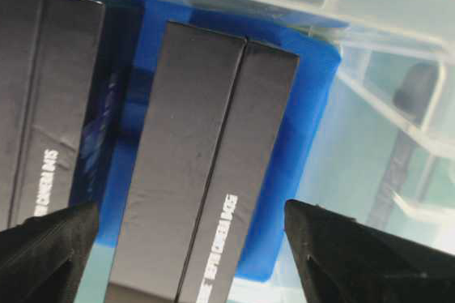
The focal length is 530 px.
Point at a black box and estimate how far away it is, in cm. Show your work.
Pixel: (198, 63)
Edges: (131, 181), (203, 198)
Size in pixels = √((203 - 131)² + (198 - 181)²) = 74 px
Physical size ≈ 3.1 cm
Depth = focal length · physical size / size in pixels = 530 · 3.1 / 74 = 22.2 cm
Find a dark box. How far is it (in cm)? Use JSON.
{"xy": [35, 47], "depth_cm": 20.8}
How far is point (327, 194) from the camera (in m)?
0.250
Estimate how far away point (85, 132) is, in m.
0.223
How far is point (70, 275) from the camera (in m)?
0.140
